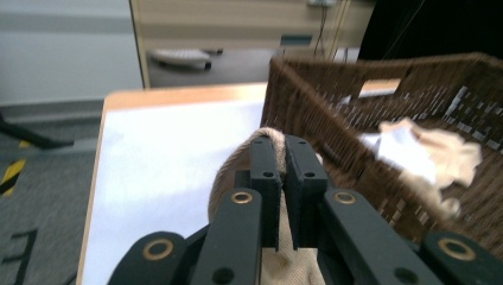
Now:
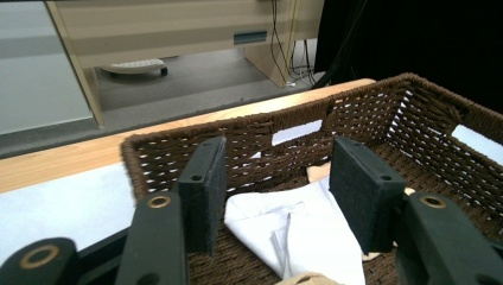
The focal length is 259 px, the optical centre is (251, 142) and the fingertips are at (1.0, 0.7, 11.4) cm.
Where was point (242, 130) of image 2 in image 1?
[344, 71]
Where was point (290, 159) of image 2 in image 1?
[369, 110]
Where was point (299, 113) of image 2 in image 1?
[386, 70]
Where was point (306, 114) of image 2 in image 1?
[391, 71]
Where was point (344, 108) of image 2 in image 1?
[420, 74]
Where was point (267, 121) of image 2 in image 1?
[362, 71]
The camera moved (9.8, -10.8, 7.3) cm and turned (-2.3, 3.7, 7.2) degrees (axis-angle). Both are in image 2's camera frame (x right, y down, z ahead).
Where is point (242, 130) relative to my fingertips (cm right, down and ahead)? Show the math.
In image 1: (344, 71)
Lens distortion: small
Without the rotation = (344, 71) rotated by (2.3, -3.7, -7.2) degrees = (316, 51)
Parallax in y = 51 - 130 = -79 px
Pixels from centre = 51 - 142 = -91 px
Depth = (focal length * move down - pixels from centre * move ahead) / parallax = (259 * (-10.8) - (-91) * 7.3) / (-79) = (-2797.2 - (-664.3)) / (-79) = -2132.9 / (-79) = 27.0 cm
Right of the camera = (x - centre x) * depth / focal length = (242 - 251) * 27.0 / 259 = -0.9 cm
Down from the camera = (y - centre y) * depth / focal length = (130 - 142) * 27.0 / 259 = -1.3 cm
Offset = (right, down, depth) - fingertips = (-0.9, -1.3, 27.0) - (1.0, 0.7, 11.4) = (-1.9, -2.0, 15.6) cm
Would the fingertips close on that exact spot? no
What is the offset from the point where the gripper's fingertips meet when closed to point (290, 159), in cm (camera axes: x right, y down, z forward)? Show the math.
In image 1: (369, 110)
Lens distortion: small
Without the rotation = (369, 110) rotated by (2.3, -3.7, -7.2) degrees = (345, 87)
Parallax in y = 87 - 159 = -72 px
Pixels from centre = 87 - 142 = -55 px
Depth = (focal length * move down - pixels from centre * move ahead) / parallax = (259 * (-10.8) - (-55) * 7.3) / (-72) = (-2797.2 - (-401.5)) / (-72) = -2395.7 / (-72) = 33.3 cm
Right of the camera = (x - centre x) * depth / focal length = (290 - 251) * 33.3 / 259 = 5.0 cm
Down from the camera = (y - centre y) * depth / focal length = (159 - 142) * 33.3 / 259 = 2.2 cm
Offset = (right, down, depth) - fingertips = (5.0, 2.2, 33.3) - (1.0, 0.7, 11.4) = (4.0, 1.5, 21.9) cm
Would the fingertips close on that exact spot? no
